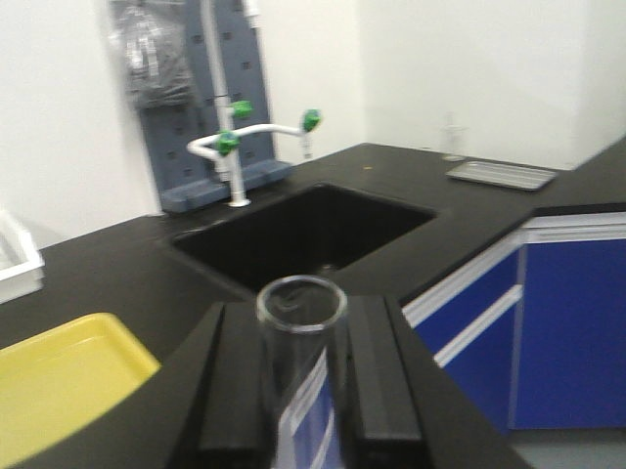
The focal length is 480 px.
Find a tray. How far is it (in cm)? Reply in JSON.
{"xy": [479, 171], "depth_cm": 133.7}
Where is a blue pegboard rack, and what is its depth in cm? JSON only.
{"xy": [188, 181], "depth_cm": 130.8}
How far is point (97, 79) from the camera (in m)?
1.12
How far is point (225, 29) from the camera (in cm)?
128.5
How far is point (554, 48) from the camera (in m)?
1.22
